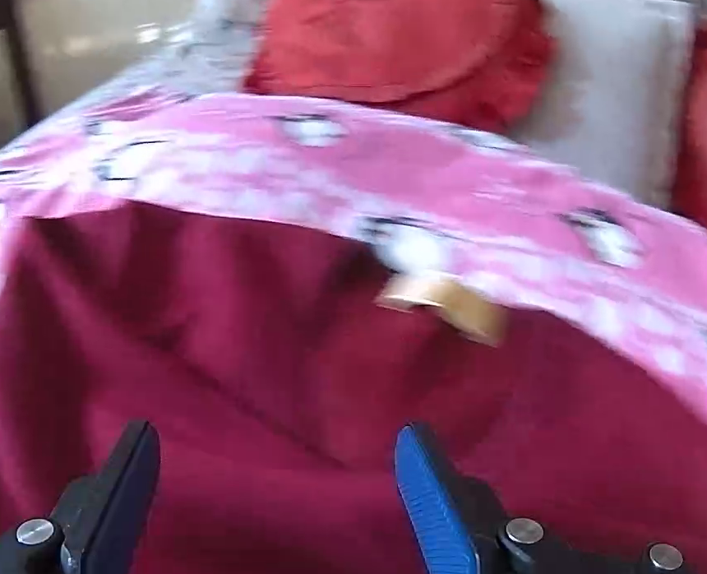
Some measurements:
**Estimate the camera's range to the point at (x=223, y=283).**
around 222 mm

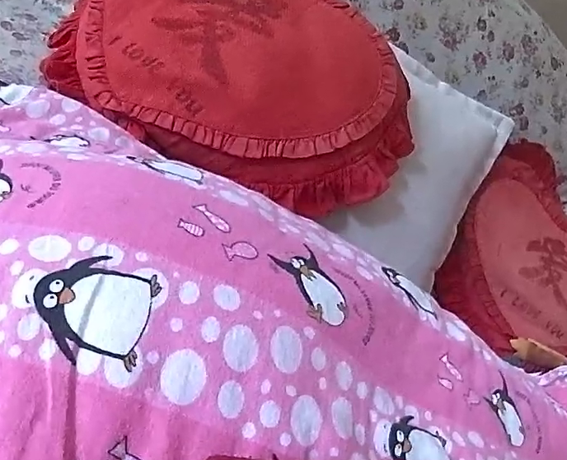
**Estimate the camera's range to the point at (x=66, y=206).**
around 236 mm

